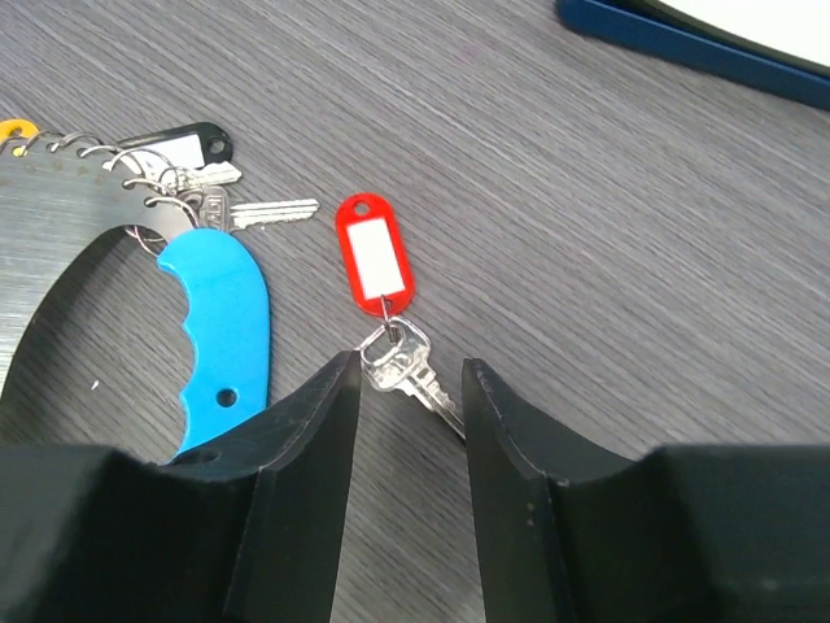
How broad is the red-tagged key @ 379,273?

~2.2 centimetres

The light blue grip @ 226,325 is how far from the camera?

~17.0 centimetres

